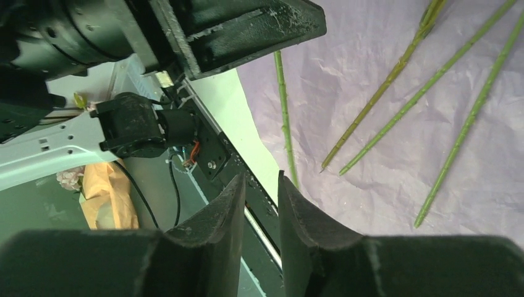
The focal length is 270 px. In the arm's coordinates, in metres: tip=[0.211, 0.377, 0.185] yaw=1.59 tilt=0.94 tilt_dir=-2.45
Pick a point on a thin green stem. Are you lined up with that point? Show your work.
Thin green stem: at (492, 21)
Spot straight below the gripper: (370, 138)
Offset right in the image ≈ 0.085 m
Offset up in the image ≈ 0.102 m
Image right, in the arm's axes = (cos(yaw), sin(yaw)) = (cos(1.59), sin(1.59)) = (-0.019, 1.000)
Image up, in the arm's axes = (-sin(yaw), cos(yaw)) = (-1.000, -0.019)
Move = offset right × image right + offset up × image up = 0.085 × (-0.019, 1.000) + 0.102 × (-1.000, -0.019) = (-0.104, 0.083) m
Goal = tip + move = (0.211, 0.377) + (-0.104, 0.083) = (0.107, 0.460) m
Distance to move = √((-0.104)² + 0.083²) = 0.133 m
Lined up (within 0.02 m)? 0.133 ≥ 0.02, so no
